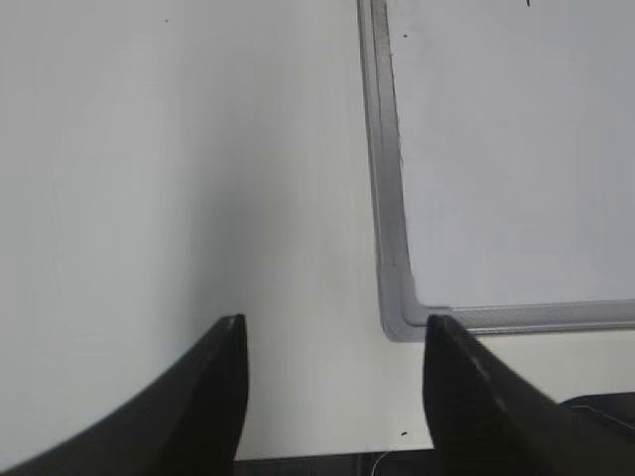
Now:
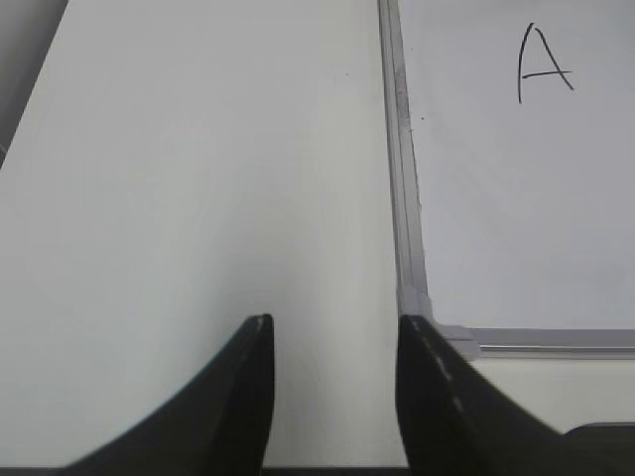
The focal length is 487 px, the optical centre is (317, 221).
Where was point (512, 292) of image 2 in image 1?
[505, 264]
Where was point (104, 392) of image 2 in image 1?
[63, 402]
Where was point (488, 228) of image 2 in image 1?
[481, 186]
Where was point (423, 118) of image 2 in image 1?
[405, 36]
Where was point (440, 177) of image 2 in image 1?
[425, 119]
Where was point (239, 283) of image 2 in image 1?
[196, 269]
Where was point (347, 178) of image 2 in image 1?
[314, 127]
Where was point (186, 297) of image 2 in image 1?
[137, 289]
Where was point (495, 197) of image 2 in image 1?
[491, 144]
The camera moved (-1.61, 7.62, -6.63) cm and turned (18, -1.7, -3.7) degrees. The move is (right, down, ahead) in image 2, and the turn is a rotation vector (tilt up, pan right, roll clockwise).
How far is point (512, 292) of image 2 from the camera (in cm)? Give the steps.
In image 1: (505, 264)
Lens distortion: small
With the camera's turn undone = (505, 264) rotated by (-18, 1.7, 3.7) degrees = (530, 444)
Shift in y = 444 - 292 = 152 px
Pixels from centre = 444 - 221 = 223 px
Depth = (focal length * move down - pixels from centre * move ahead) / shift = (487 * 7.62 - 223 * (-6.63)) / 152 = (3710.94 - (-1478.49)) / 152 = 5189.43 / 152 = 34.1 cm
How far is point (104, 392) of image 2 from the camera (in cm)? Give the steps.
In image 1: (63, 402)
Lens distortion: small
With the camera's turn undone = (63, 402) rotated by (-18, 1.7, 3.7) degrees = (18, 580)
Shift in y = 580 - 392 = 188 px
Pixels from centre = 580 - 221 = 359 px
Depth = (focal length * move down - pixels from centre * move ahead) / shift = (487 * 7.62 - 359 * (-6.63)) / 188 = (3710.94 - (-2380.17)) / 188 = 6091.11 / 188 = 32.4 cm
